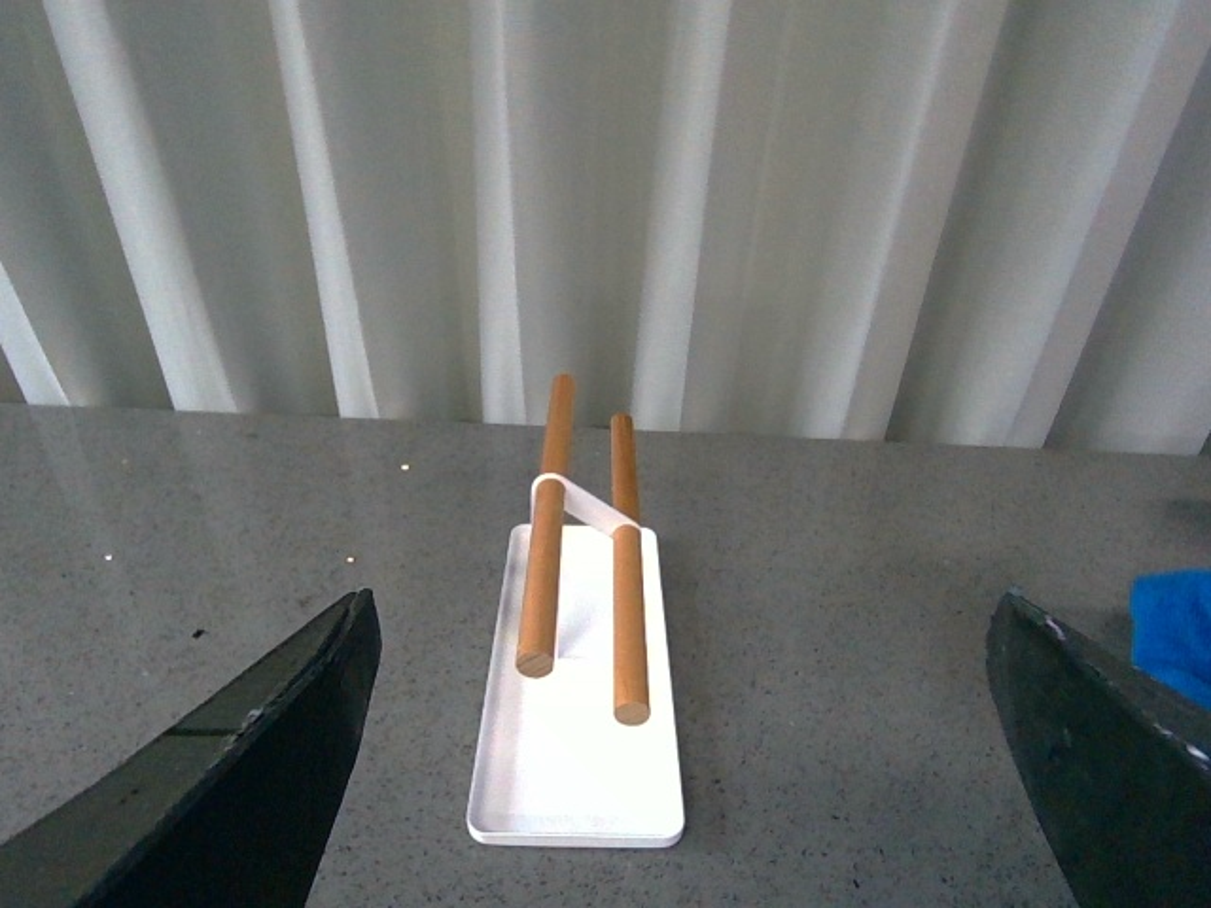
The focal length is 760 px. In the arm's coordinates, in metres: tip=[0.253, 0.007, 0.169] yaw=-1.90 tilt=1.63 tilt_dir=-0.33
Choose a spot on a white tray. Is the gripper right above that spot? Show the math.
White tray: at (564, 776)
Going straight down, the gripper lands: below the image
Gap right in the image ~ -0.022 m
Gap up in the image ~ 0.193 m
Image right, in the arm's axes = (cos(yaw), sin(yaw)) = (cos(-1.90), sin(-1.90)) = (-0.323, -0.946)
Image up, in the arm's axes = (-sin(yaw), cos(yaw)) = (0.946, -0.323)
Move = gap right * image right + gap up * image up = -0.022 * (-0.323, -0.946) + 0.193 * (0.946, -0.323) = (0.190, -0.042) m
Target = tip + move = (0.253, 0.007) + (0.190, -0.042) = (0.443, -0.035) m
Length of the move = sqrt(0.190**2 + (-0.042)**2) = 0.195 m
Lined up (within 0.02 m)? 0.195 >= 0.02, so no
